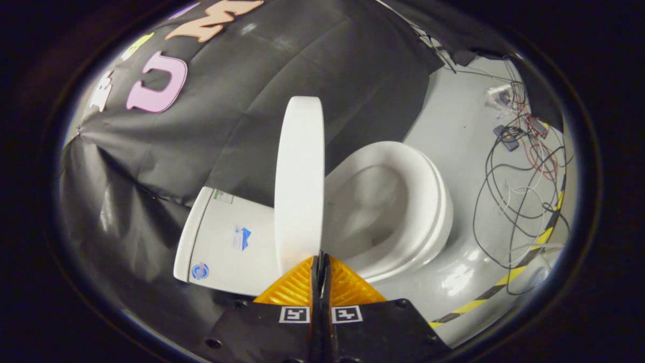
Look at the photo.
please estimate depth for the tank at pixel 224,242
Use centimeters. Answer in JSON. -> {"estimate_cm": 40.0}
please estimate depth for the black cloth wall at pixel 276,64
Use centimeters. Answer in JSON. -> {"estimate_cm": 48.7}
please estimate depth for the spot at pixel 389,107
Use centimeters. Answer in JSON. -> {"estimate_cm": 72.4}
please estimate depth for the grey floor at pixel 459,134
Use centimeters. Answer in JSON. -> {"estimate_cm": 58.8}
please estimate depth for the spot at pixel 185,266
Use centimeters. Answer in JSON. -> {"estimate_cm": 28.0}
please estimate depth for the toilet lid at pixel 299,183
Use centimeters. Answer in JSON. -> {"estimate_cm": 12.6}
